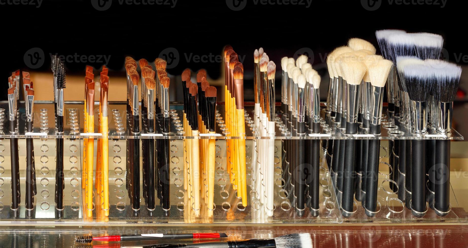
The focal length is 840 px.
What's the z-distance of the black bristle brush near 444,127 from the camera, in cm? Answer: about 97.2 centimetres
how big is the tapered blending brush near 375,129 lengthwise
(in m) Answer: about 0.181 metres
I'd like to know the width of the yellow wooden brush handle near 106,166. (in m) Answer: about 0.008 metres
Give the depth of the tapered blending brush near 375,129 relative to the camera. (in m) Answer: about 0.978 metres
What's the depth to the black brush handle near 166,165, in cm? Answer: about 100.8 centimetres
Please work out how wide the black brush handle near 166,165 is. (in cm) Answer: about 0.8 centimetres
